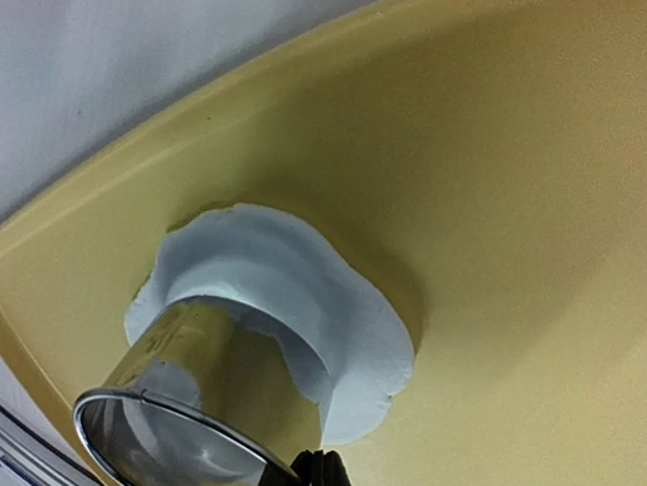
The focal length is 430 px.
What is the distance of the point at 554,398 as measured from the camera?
112mm

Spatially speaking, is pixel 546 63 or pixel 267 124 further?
pixel 267 124

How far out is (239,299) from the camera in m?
0.10

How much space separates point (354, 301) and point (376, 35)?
6.2cm

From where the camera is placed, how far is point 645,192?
0.270 ft

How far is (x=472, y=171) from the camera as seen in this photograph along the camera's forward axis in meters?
0.09

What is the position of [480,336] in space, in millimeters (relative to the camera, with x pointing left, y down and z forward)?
(-42, 25, 109)

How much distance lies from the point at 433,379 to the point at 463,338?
0.056 feet

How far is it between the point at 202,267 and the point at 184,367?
29mm

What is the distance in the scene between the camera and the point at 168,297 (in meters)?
0.12

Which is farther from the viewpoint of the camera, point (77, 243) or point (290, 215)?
point (77, 243)

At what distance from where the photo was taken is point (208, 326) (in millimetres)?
98

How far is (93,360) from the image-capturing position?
0.16m

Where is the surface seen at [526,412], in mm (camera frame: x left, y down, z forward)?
(-63, 52, 116)

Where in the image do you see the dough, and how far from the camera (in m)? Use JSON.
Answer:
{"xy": [297, 287], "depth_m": 0.105}

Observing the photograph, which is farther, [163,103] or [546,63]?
[163,103]

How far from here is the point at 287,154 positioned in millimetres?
101

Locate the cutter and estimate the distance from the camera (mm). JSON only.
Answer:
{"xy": [196, 375], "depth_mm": 86}

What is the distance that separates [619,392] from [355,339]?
0.278 feet
